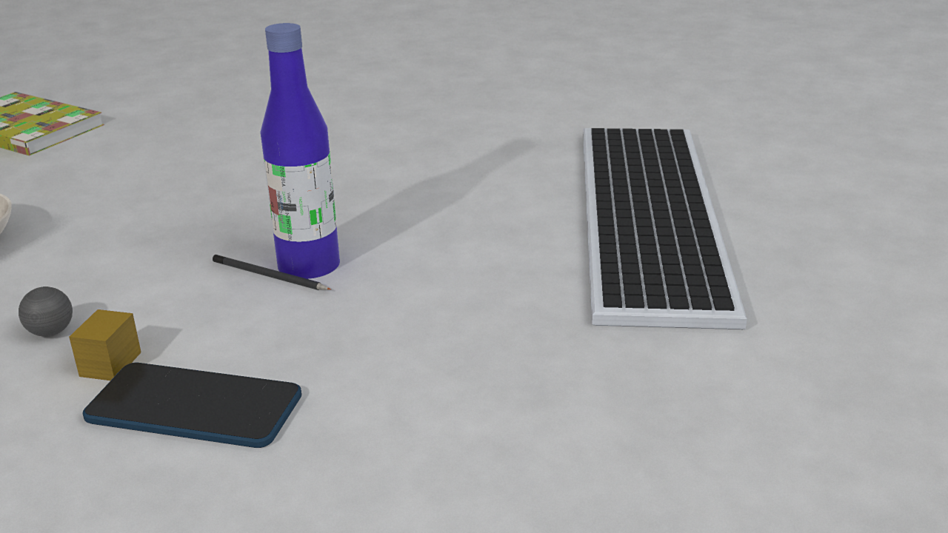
Ignore everything else; how wide is the block? 5.1 cm
I'd like the distance from the camera to the pen. 93.8 cm
How far does the camera sit from the keyboard? 97.7 cm
